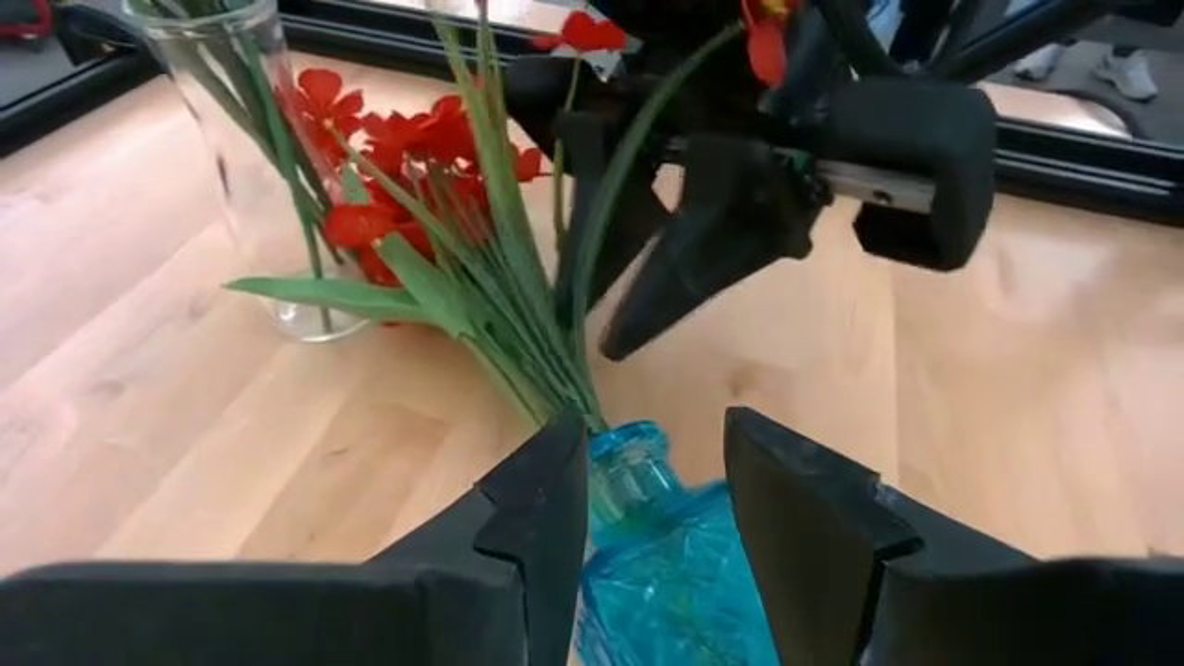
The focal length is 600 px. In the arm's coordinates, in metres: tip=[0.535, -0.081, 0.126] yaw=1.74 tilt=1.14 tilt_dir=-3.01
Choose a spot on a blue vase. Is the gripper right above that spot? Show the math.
Blue vase: pixel (672, 611)
Where the gripper would land: (606, 616)
Gap right in the image ≈ 0.018 m
Gap up in the image ≈ 0.001 m
Image right, in the arm's axes = (cos(yaw), sin(yaw)) = (cos(1.74), sin(1.74)) = (-0.168, 0.986)
Image up, in the arm's axes = (-sin(yaw), cos(yaw)) = (-0.986, -0.168)
Move = gap right × image right + gap up × image up = 0.018 × (-0.168, 0.986) + 0.001 × (-0.986, -0.168) = (-0.004, 0.018) m
Target = tip + move = (0.535, -0.081) + (-0.004, 0.018) = (0.531, -0.063) m
Length of the move = √((-0.004)² + 0.018²) = 0.018 m
Lined up (within 0.02 m)? 0.018 < 0.02, so yes
